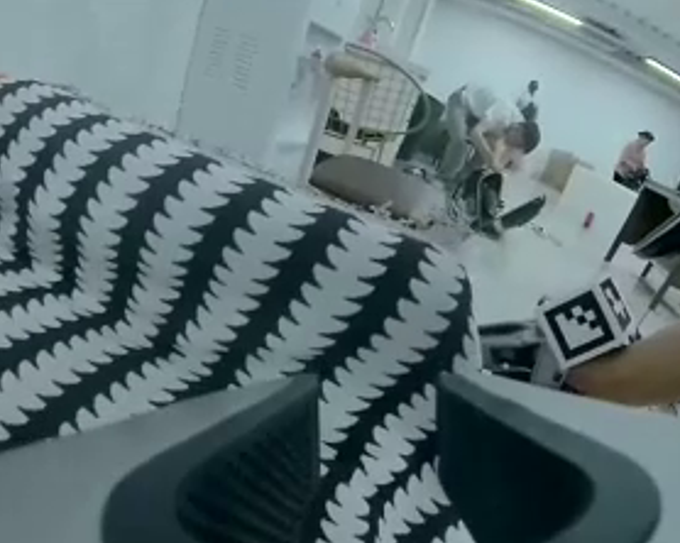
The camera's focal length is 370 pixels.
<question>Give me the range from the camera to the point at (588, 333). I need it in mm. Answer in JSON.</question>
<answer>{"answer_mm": 303}</answer>
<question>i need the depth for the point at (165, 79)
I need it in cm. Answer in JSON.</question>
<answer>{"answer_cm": 80.8}</answer>
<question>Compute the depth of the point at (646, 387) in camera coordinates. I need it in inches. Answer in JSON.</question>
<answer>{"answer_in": 10.6}</answer>
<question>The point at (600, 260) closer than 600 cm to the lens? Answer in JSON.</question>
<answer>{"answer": true}</answer>
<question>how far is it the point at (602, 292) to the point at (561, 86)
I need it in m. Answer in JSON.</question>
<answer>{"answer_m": 6.164}</answer>
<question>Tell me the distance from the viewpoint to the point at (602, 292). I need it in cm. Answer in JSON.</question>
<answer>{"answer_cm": 30.1}</answer>
